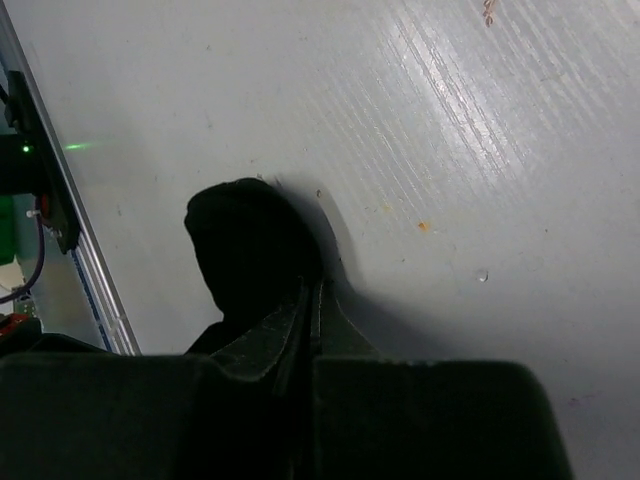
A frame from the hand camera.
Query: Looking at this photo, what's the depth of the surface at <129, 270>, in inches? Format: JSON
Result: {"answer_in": 12.3}
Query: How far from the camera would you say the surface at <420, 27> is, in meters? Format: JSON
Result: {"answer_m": 0.102}
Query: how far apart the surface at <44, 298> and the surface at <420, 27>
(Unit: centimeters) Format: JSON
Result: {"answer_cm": 75.1}
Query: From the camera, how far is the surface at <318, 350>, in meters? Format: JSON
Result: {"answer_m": 0.081}
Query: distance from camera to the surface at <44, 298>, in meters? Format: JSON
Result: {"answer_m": 0.645}
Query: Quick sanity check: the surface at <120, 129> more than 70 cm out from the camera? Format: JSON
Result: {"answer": false}
